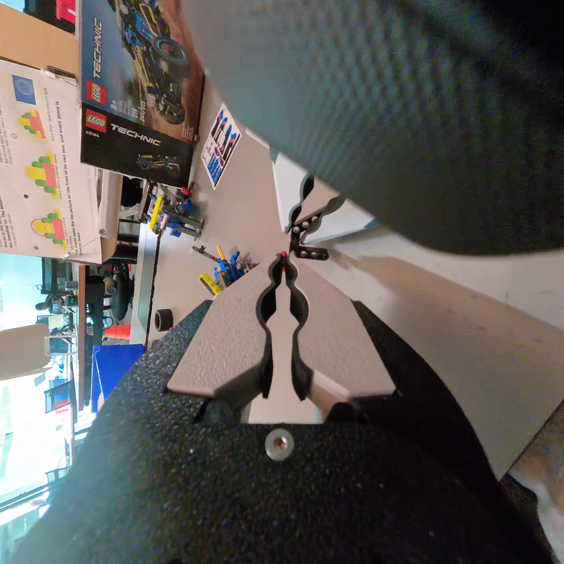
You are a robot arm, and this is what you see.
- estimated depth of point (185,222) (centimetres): 35
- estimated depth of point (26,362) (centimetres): 155
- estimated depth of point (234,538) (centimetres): 4
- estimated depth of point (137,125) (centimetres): 32
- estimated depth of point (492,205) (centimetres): 3
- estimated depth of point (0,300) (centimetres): 471
